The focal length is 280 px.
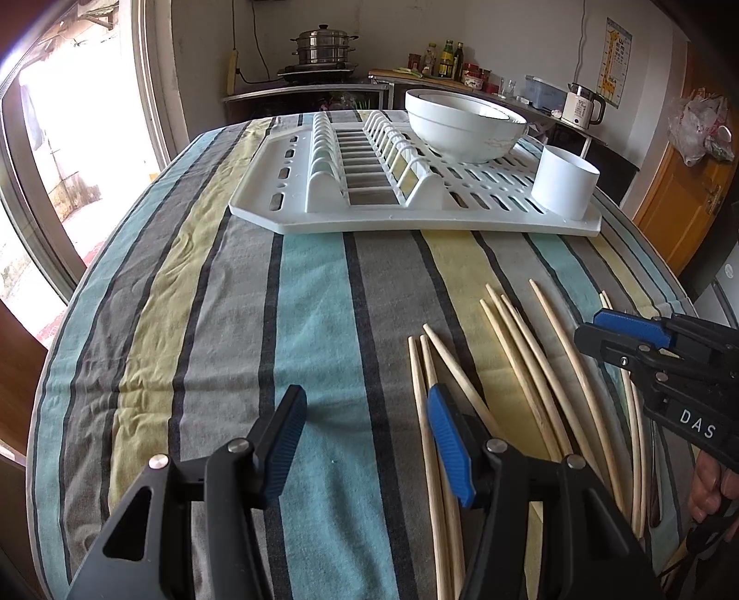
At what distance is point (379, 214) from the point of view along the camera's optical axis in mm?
199

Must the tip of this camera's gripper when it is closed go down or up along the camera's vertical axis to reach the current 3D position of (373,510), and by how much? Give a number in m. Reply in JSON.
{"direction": "down", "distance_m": 0.045}

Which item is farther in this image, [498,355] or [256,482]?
[498,355]

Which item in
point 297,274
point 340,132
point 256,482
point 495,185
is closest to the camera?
point 256,482

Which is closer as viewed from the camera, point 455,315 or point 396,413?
point 396,413

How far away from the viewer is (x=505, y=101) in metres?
0.87

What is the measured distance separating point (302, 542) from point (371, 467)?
0.149 feet

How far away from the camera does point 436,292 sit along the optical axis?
0.17m

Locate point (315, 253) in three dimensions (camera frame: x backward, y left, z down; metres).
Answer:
(-0.187, 0.033, -0.043)

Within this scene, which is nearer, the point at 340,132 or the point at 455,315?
the point at 455,315

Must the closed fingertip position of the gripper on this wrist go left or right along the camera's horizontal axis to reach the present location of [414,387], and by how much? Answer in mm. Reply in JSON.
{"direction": "right", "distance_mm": 24}

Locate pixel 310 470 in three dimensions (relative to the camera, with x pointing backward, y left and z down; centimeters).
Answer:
(-10.7, 2.3, 6.5)

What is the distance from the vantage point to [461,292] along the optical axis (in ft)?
0.56

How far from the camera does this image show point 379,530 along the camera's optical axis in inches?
3.62

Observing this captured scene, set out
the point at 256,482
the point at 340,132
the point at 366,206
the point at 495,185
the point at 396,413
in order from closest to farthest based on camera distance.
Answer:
the point at 256,482
the point at 396,413
the point at 366,206
the point at 495,185
the point at 340,132

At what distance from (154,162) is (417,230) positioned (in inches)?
47.62

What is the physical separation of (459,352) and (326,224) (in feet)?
0.38

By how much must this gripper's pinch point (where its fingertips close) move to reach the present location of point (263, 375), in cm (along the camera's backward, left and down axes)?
(-0.2, 5.0, -0.6)

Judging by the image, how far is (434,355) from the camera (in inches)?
5.62

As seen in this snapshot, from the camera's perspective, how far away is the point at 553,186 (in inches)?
8.49

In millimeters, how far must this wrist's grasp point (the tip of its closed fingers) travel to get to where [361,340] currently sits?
28

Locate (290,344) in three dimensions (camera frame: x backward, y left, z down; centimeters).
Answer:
(-14.4, 3.9, 1.4)

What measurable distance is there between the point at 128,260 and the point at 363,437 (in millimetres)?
246

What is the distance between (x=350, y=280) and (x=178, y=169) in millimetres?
353

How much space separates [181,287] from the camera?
16.7 centimetres

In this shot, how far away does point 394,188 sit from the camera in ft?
0.75

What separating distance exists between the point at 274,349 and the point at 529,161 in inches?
16.78
